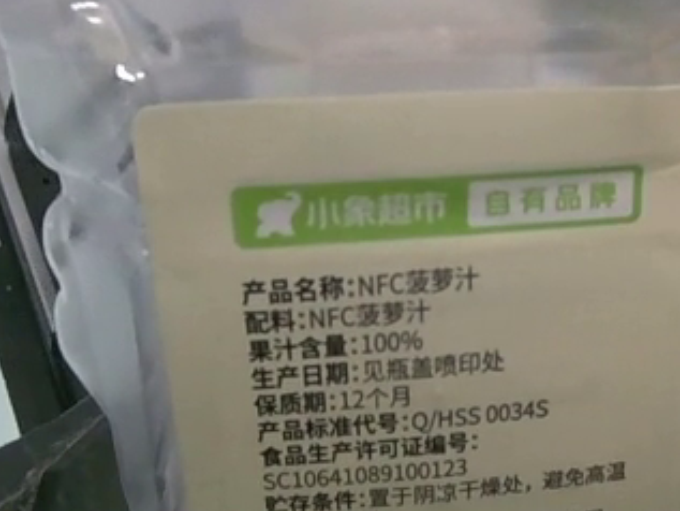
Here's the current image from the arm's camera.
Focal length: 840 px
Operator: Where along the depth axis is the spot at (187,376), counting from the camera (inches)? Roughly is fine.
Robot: 3 inches
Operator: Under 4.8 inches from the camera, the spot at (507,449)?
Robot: Yes
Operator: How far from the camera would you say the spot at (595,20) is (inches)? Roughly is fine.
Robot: 3 inches
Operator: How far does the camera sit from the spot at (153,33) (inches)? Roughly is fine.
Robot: 3 inches
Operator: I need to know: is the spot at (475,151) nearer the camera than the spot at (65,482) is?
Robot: Yes
